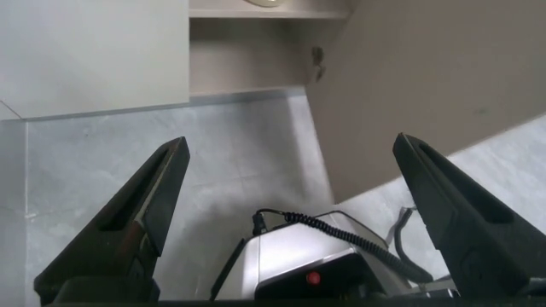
- I'd like the distance from the camera to the floor at (x=290, y=146).
A: 207.2 cm
B: 94.7 cm
- B
- The point at (x=229, y=27) vs the point at (x=126, y=63): is the first one farther from the camera?
A: Yes
B: No
- A
- What's the camera depth reading for the point at (x=360, y=142)?
A: 45.1 cm
B: 27.6 cm
C: 73.8 cm
- C
- Going by depth from the camera, is the point at (x=537, y=149) the nearer one relative to the point at (x=5, y=183)?
A: Yes
B: No
- B
- How far into the scene is the point at (x=293, y=201), counting from the camera?
A: 88.6 cm
B: 20.0 cm
C: 186.4 cm
D: 42.1 cm
- A
- Could you work out the distance between the floor at (x=290, y=146) and the point at (x=537, y=149)?
A: 424.1 cm
B: 121.8 cm
C: 227.3 cm
D: 791.6 cm
- B
- How far into the scene is the point at (x=111, y=66), counting from the camera?
A: 114.2 cm
B: 57.7 cm
- B
- Distance, the point at (x=229, y=27) to the point at (x=126, y=63)?
A: 37.1 cm
B: 77.6 cm
C: 162.6 cm
- A
